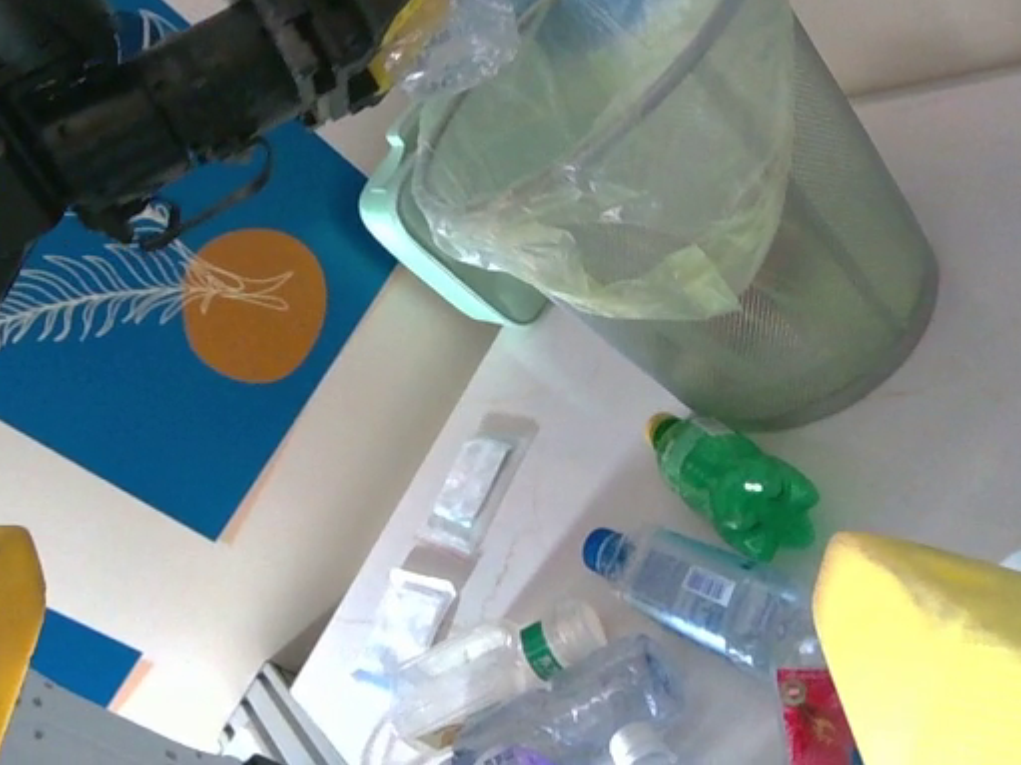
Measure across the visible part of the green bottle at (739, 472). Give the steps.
True span: about 5.4 cm
Endpoints: (702, 512), (761, 449)
Apparent span = sqrt((761 - 702)^2 + (512 - 449)^2) = 86 px
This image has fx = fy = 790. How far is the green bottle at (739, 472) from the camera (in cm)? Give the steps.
Distance = focal length * true span / apparent span = 790 * 5.4 / 86 = 49.6 cm
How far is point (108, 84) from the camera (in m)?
0.324
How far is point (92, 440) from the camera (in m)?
0.746
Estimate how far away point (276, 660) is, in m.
0.844
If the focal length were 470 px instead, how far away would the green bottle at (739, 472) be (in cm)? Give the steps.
Distance = focal length * true span / apparent span = 470 * 5.4 / 86 = 29.5 cm
